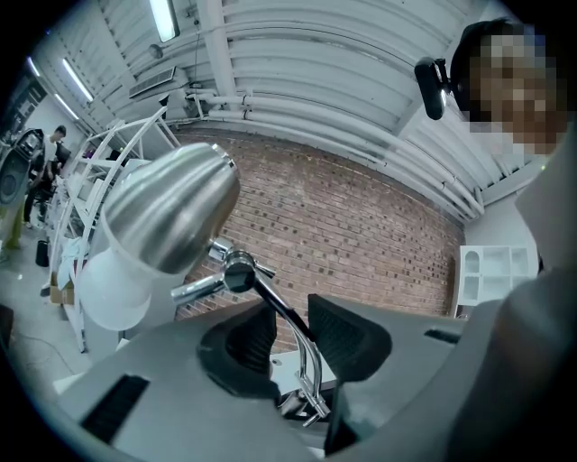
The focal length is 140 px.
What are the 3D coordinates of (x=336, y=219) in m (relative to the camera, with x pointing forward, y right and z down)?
(1.174, 0.424, -0.088)

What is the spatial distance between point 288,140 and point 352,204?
1.017 m

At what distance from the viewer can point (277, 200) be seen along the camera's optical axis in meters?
1.188

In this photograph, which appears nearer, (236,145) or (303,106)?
(303,106)

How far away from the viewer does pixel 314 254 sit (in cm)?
108.1

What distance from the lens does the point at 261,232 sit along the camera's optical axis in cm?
110.5

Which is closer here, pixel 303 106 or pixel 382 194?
pixel 303 106

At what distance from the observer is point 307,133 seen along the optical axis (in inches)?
47.37

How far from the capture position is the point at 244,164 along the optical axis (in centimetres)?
128.2

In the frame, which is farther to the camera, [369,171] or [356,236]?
[369,171]

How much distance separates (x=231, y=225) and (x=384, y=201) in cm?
154.5

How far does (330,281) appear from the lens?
3.385ft

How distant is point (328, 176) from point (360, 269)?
3.069 feet

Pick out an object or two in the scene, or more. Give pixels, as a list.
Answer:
- white bulb (113, 290)

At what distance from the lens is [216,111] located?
1.155 meters

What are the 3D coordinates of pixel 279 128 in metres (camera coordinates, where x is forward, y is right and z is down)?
(1.207, -0.095, -1.038)

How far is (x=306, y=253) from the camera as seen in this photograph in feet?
3.546

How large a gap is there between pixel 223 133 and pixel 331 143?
1323 mm
